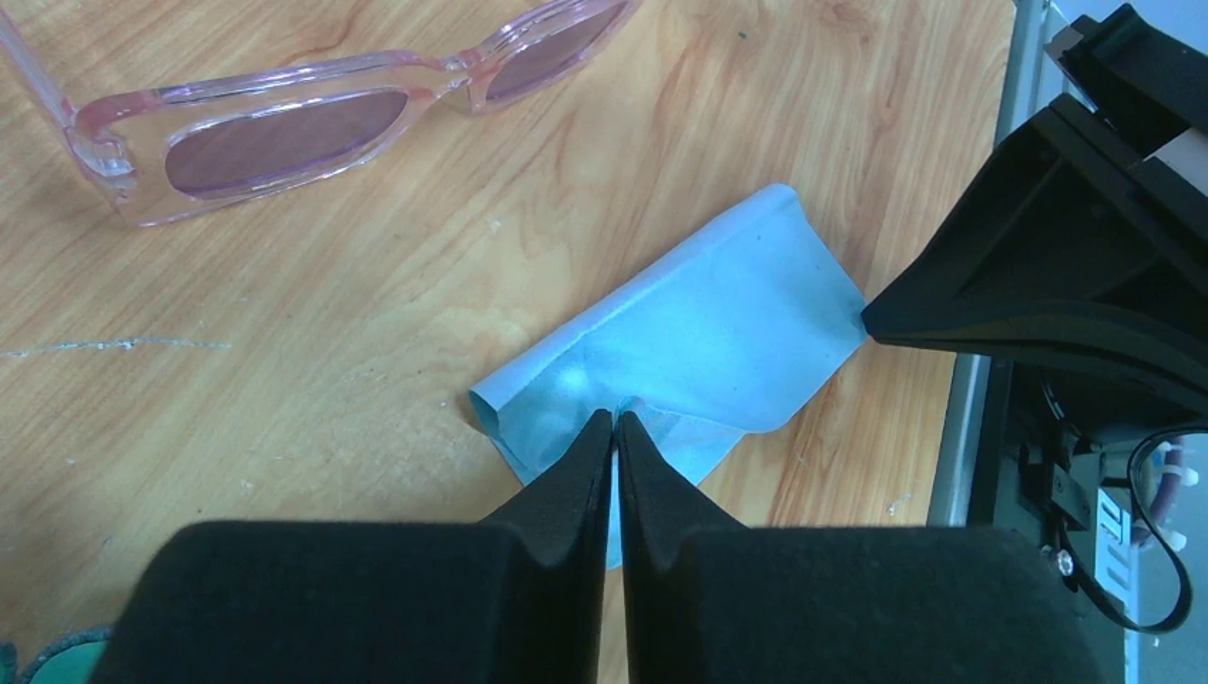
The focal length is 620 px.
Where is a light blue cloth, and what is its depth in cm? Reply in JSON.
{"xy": [707, 349], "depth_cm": 18.2}
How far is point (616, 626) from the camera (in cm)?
9.5
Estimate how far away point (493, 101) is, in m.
0.174
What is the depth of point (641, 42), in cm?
21.9
